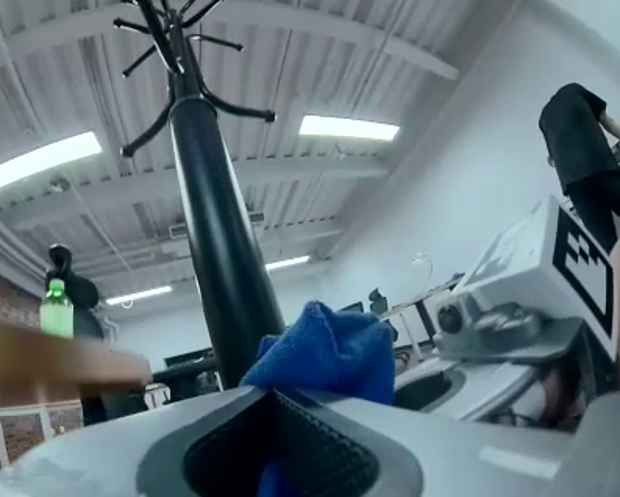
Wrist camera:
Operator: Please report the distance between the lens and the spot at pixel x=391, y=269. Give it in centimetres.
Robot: around 423 cm
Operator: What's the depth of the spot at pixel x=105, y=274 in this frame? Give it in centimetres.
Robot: around 288 cm
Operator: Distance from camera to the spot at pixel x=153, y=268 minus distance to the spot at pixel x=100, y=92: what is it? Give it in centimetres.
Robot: around 199 cm
